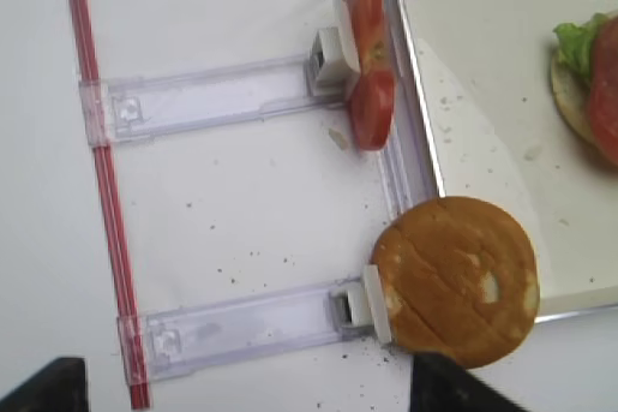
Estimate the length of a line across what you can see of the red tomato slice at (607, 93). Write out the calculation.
Physical span ≈ 7.4 cm
Edge pixels: (607, 23), (607, 157)
Span in the image = 157 − 23 = 134 px
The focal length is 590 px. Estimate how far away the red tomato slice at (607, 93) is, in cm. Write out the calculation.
Distance from the camera = focal length × physical span / span in the image = 590 × 7.4 / 134 = 32.6 cm
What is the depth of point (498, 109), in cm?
35.0
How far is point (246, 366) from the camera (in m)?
0.335
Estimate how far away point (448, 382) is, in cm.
10.1
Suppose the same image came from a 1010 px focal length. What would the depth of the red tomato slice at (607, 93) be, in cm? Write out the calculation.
Distance from the camera = focal length × physical span / span in the image = 1010 × 7.4 / 134 = 55.8 cm
